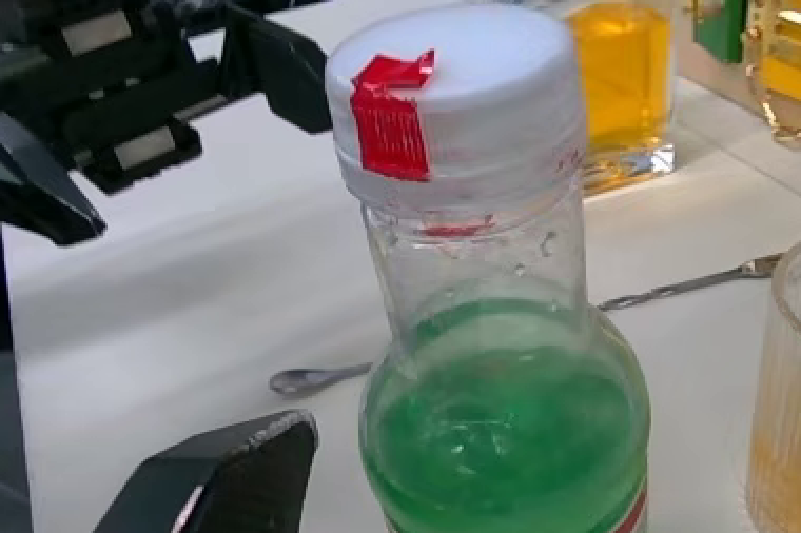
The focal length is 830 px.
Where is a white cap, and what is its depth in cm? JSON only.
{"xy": [498, 106], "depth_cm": 11.3}
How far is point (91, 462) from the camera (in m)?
0.33
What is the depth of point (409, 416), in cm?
15.8
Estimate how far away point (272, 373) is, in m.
0.36
